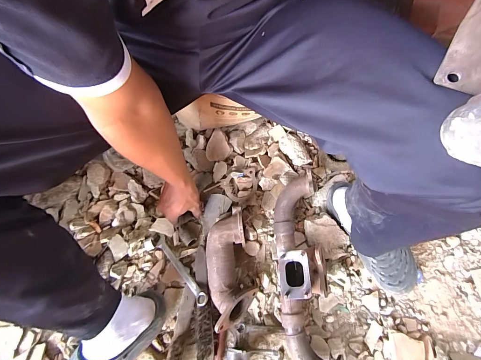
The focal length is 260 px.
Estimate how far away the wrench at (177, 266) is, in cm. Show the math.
Edges: (156, 235), (206, 304)
Real size parallel to the image plane ≈ 20.3 cm
Size in pixels = √((206 - 156)² + (304 - 235)²) = 85 px
Depth = focal length × real size / size in pixels = 260 × 20.3 / 85 = 62.1 cm
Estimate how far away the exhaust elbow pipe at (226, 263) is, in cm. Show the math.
Edges: (239, 207), (218, 333)
Real size parallel to the image plane ≈ 29.0 cm
Size in pixels = √((239 - 218)² + (333 - 207)²) = 128 px
Depth = focal length × real size / size in pixels = 260 × 29.0 / 128 = 58.9 cm
